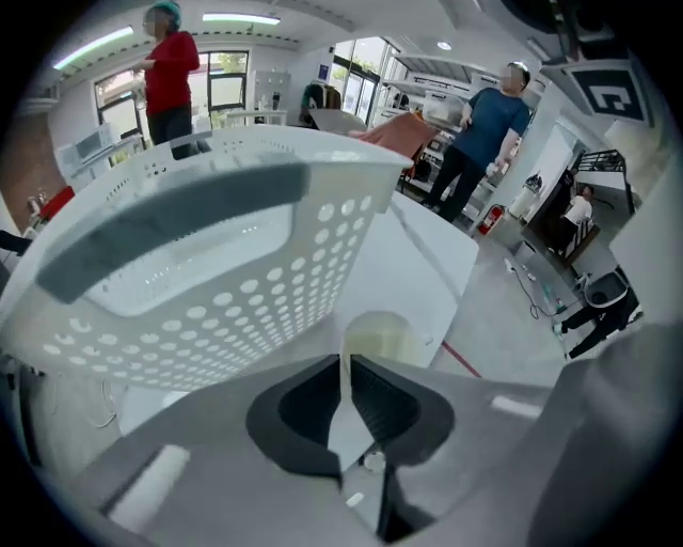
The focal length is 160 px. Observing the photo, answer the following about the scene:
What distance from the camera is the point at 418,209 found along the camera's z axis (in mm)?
564

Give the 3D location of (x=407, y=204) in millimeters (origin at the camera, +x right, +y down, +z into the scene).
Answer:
(245, -268, 573)

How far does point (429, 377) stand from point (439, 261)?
388mm

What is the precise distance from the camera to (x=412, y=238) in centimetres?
43.1

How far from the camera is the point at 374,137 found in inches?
43.63

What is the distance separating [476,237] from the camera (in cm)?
161.9

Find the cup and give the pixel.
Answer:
[377, 335]

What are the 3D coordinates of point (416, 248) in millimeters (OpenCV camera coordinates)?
(195, -67, 407)

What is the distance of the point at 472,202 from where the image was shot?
1.853 m

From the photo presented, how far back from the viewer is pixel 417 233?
0.453m

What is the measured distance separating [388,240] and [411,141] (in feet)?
4.128

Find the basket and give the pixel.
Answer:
(267, 287)

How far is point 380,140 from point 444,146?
1139 millimetres

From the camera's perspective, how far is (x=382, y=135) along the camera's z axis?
3.468 feet

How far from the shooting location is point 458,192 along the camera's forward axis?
1.241 m
